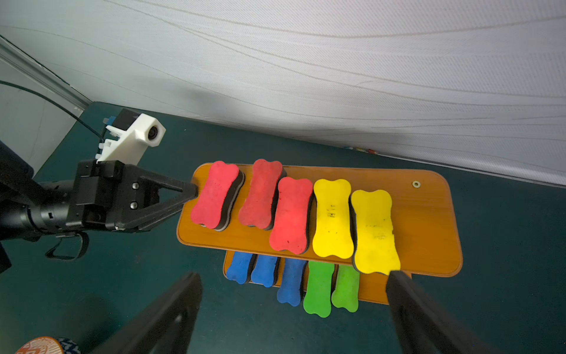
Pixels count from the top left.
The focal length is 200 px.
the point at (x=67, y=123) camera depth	57.1 cm
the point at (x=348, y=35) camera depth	24.5 cm
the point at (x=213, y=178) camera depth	23.2 cm
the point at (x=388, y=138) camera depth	36.4 cm
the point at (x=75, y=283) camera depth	38.6 cm
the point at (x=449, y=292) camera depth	28.7 cm
